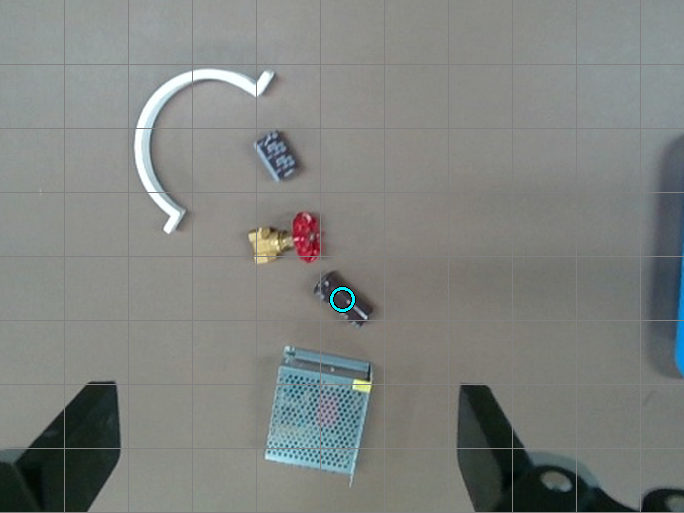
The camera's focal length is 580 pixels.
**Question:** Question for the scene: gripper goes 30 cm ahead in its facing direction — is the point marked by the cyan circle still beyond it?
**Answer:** Yes

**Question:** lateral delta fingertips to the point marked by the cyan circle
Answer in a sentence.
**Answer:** Centering the tool tip on the point marked by the cyan circle calls for a sideways translation of 2.9 cm right.

